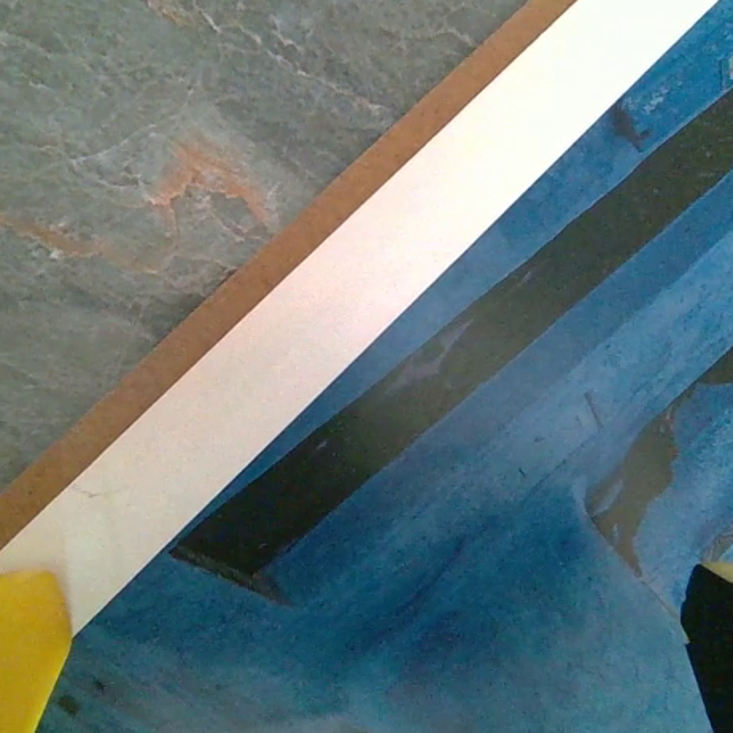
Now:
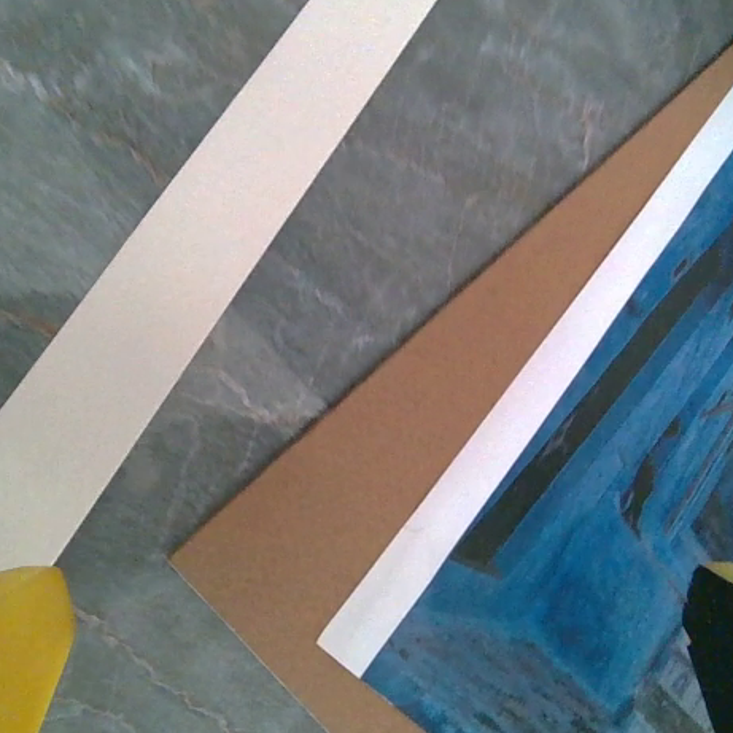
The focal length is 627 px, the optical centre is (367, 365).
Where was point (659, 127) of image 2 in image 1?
out of view
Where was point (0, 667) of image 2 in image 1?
on the gripper
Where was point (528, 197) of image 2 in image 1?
out of view
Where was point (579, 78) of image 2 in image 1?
out of view
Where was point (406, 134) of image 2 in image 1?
out of view
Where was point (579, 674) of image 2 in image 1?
out of view
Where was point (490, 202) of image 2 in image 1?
out of view
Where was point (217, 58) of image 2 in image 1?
out of view
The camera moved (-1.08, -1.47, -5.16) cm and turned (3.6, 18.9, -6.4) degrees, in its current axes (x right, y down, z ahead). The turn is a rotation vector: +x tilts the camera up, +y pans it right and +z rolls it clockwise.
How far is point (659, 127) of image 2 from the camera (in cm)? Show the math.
Match in image 1: out of view, so can't triangulate
Estimated depth ≈ 21.2 cm
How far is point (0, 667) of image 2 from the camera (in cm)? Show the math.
Match in image 1: it moves with the camera, so can't triangulate
Estimated depth ≈ 8.0 cm
